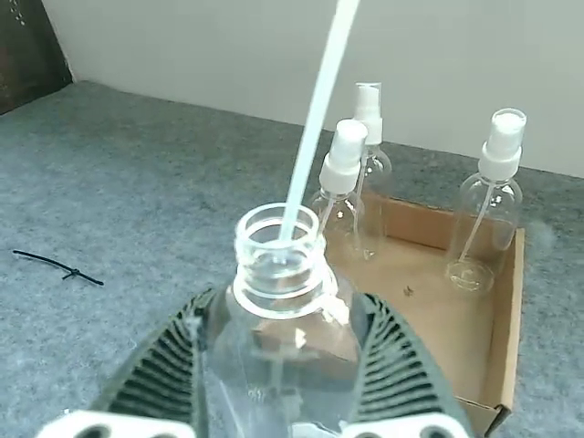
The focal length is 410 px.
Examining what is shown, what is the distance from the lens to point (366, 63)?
456mm

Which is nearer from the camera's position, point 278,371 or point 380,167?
point 278,371

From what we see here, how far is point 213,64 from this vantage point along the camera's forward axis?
55.2 cm

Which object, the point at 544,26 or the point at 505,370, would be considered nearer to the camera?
the point at 505,370

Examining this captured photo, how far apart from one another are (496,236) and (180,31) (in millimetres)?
470

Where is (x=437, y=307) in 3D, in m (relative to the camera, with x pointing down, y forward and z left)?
(0.065, 0.309, -0.101)

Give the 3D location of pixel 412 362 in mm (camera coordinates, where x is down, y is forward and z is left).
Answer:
(31, 91, -24)

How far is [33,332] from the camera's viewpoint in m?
0.314

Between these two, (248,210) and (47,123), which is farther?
(47,123)

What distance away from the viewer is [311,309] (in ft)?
0.328

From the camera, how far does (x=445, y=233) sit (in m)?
0.339

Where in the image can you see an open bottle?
(279,274)

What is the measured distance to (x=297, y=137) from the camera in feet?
1.702

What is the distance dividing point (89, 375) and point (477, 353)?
0.264m

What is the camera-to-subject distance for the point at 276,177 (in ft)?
1.489

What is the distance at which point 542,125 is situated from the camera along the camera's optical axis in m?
0.412

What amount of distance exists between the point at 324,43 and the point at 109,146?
29.7 centimetres

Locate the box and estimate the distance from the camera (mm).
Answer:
(506, 310), 263 mm

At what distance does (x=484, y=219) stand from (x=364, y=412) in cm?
23.0
